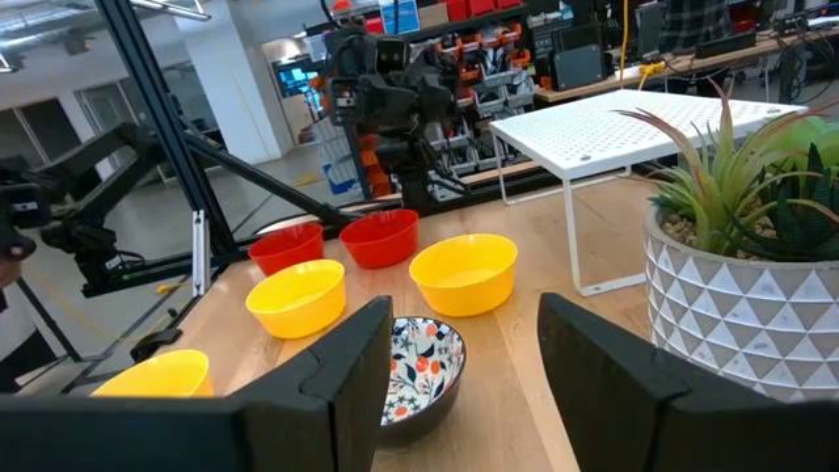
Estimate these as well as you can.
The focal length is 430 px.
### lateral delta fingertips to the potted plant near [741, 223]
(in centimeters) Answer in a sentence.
Centering the tool tip on the potted plant near [741, 223] calls for a sideways translation of 15.7 centimeters right.

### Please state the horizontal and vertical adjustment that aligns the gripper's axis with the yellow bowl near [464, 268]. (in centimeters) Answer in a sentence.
To center the yellow bowl near [464, 268] on the tool axis, the gripper moves 4.1 centimeters right and 16.1 centimeters down.

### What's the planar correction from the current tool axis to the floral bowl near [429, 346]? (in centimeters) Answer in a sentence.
The alignment correction needed for the floral bowl near [429, 346] in the gripper's frame is 0.5 centimeters left and 14.6 centimeters down.

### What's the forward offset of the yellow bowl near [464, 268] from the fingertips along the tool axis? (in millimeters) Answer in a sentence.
To be level with the yellow bowl near [464, 268], the gripper must still advance 379 millimeters.

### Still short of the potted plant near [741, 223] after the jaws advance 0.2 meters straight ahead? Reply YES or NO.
NO

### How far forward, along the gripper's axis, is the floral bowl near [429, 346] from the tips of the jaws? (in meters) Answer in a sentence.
Along the gripper's pointing direction, the floral bowl near [429, 346] lies ahead of the fingertips by 0.194 meters.

